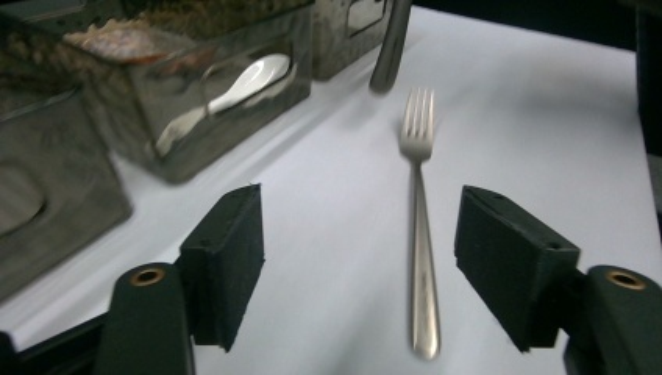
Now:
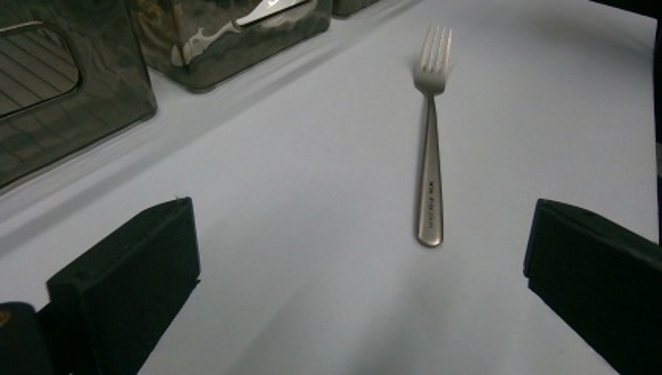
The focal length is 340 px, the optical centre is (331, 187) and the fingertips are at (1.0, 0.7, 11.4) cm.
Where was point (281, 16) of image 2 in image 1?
[259, 95]
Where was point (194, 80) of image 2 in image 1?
[171, 172]
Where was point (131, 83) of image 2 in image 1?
[105, 186]
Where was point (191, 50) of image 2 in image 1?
[165, 143]
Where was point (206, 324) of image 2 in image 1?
out of view
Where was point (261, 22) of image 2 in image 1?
[238, 104]
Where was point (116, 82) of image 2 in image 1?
[87, 189]
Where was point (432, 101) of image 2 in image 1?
[419, 171]
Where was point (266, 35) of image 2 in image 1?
[244, 114]
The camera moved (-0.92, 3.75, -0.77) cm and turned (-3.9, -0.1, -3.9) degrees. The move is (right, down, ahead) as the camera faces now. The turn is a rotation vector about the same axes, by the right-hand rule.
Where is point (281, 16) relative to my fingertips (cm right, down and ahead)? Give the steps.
In image 1: (259, 95)
Lens distortion: small
Without the rotation = (259, 95) rotated by (3.9, 0.1, 3.9) degrees = (265, 65)
Shift in y = 65 - 16 = 49 px
Pixels from centre = 65 - 187 = -122 px
Depth = (focal length * move down - pixels from centre * move ahead) / shift = (340 * 3.75 - (-122) * (-0.77)) / 49 = (1275 - 93.94) / 49 = 1181.06 / 49 = 24.1 cm
Right of the camera = (x - centre x) * depth / focal length = (281 - 331) * 24.1 / 340 = -3.5 cm
Down from the camera = (y - centre y) * depth / focal length = (16 - 187) * 24.1 / 340 = -12.1 cm
Offset = (right, down, depth) - fingertips = (-3.5, -12.1, 24.1) - (1.0, 0.7, 11.4) = (-4.5, -12.8, 12.7) cm
If I closed now, would that point be between the fingertips? no
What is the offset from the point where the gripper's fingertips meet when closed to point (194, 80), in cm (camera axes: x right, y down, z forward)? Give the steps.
In image 1: (171, 172)
Lens distortion: small
Without the rotation = (171, 172) rotated by (3.9, 0.1, 3.9) degrees = (173, 138)
Shift in y = 138 - 80 = 58 px
Pixels from centre = 138 - 187 = -49 px
Depth = (focal length * move down - pixels from centre * move ahead) / shift = (340 * 3.75 - (-49) * (-0.77)) / 58 = (1275 - 37.73) / 58 = 1237.27 / 58 = 21.3 cm
Right of the camera = (x - centre x) * depth / focal length = (194 - 331) * 21.3 / 340 = -8.6 cm
Down from the camera = (y - centre y) * depth / focal length = (80 - 187) * 21.3 / 340 = -6.7 cm
Offset = (right, down, depth) - fingertips = (-8.6, -6.7, 21.3) - (1.0, 0.7, 11.4) = (-9.6, -7.4, 9.9) cm
If I closed now, would that point be between the fingertips? no
